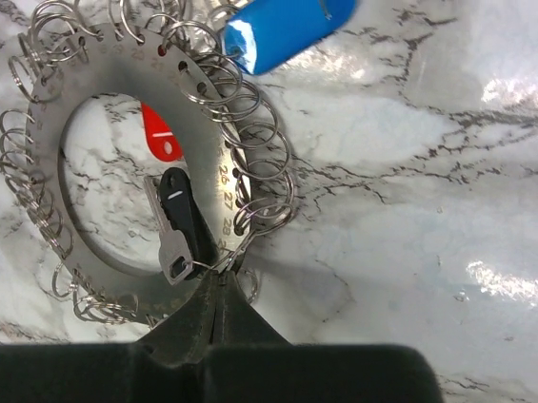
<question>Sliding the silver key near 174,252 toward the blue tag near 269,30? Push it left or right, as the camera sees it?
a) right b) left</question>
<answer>a)</answer>
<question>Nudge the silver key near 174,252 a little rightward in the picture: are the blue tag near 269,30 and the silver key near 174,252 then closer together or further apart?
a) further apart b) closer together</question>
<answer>b)</answer>
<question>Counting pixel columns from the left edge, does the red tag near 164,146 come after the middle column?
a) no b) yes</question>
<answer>a)</answer>
